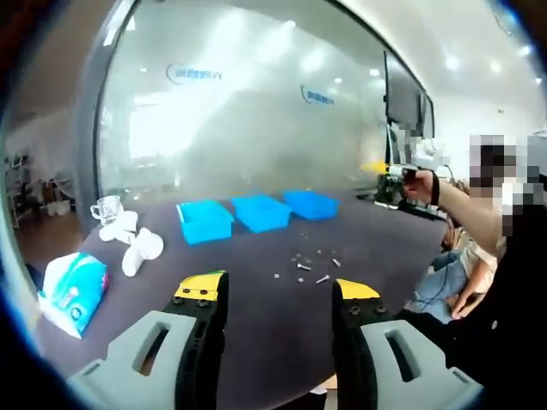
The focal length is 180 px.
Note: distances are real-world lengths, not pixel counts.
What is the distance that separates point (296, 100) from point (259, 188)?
0.47m

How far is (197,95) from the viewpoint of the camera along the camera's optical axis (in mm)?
577

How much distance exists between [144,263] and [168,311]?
310 millimetres

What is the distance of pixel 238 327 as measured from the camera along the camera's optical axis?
18.8cm

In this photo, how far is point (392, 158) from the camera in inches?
30.68

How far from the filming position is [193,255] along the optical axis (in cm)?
34.0

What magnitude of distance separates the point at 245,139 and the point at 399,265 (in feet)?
2.30

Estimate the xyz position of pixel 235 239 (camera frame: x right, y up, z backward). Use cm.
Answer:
(-9.2, -8.2, -42.6)

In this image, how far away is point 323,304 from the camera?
0.749 ft

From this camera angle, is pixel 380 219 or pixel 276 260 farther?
pixel 380 219

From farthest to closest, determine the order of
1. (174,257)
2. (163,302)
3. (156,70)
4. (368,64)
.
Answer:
(368,64) → (156,70) → (174,257) → (163,302)

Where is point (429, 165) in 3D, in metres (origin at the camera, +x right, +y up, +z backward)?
(0.353, 0.087, -0.293)

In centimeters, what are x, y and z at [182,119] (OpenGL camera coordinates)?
(-35.0, 32.5, -58.1)

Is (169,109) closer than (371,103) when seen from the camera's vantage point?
Yes

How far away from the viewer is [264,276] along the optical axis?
0.30m

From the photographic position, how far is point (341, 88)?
2.951 ft

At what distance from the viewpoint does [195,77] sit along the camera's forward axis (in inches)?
21.47

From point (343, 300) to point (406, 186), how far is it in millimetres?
416

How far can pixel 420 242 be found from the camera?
384 millimetres

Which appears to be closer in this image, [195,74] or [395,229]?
[395,229]

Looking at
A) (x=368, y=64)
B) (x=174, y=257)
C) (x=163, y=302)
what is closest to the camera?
(x=163, y=302)

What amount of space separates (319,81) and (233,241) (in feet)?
3.05

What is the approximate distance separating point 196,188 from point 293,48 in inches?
33.47
